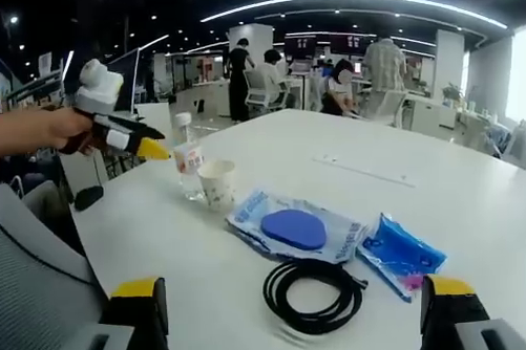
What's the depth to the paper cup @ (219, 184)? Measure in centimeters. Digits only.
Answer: 36.8
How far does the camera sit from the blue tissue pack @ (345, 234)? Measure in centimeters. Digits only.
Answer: 33.4
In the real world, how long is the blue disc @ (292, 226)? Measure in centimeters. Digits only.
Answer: 10.9
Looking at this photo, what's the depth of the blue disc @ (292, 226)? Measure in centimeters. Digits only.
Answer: 35.5
